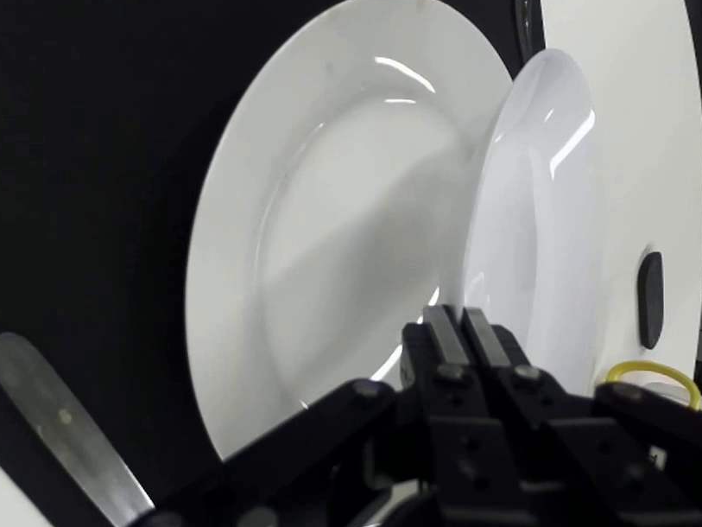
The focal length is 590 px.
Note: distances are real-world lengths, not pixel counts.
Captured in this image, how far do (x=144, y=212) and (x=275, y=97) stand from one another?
0.194 ft

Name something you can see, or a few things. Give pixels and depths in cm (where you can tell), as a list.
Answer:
- held plate (554, 161)
- knife (63, 422): 18.4 cm

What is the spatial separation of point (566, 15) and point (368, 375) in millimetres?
282

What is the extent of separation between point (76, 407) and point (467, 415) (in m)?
0.135

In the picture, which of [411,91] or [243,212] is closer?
[243,212]

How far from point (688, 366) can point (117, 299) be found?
85.3cm

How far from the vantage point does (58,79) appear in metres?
0.171

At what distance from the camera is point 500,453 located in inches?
3.66

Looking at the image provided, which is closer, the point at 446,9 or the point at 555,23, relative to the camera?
the point at 446,9

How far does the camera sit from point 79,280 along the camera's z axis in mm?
183

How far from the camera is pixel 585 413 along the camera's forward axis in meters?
0.117

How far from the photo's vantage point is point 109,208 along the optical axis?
187 mm

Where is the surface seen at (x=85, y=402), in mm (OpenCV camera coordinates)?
(-87, 45, 190)

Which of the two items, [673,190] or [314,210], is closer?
[314,210]

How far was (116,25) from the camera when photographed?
0.181m

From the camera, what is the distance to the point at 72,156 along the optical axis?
0.176 metres

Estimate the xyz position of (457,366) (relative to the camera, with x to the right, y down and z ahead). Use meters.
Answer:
(0.023, 0.022, 0.128)

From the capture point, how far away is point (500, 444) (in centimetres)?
9.5
